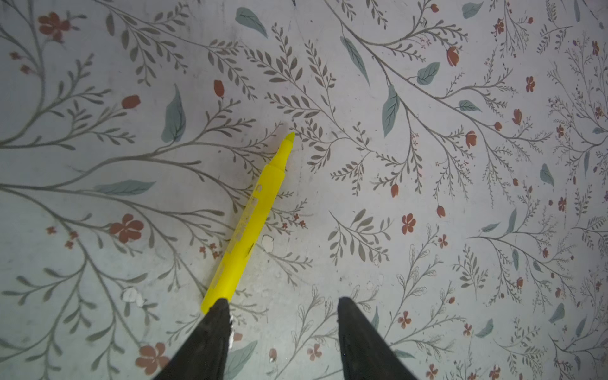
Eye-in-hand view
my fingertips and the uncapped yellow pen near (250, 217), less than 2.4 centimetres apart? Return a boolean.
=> False
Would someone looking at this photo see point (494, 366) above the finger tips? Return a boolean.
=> False
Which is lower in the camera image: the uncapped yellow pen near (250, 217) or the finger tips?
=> The finger tips
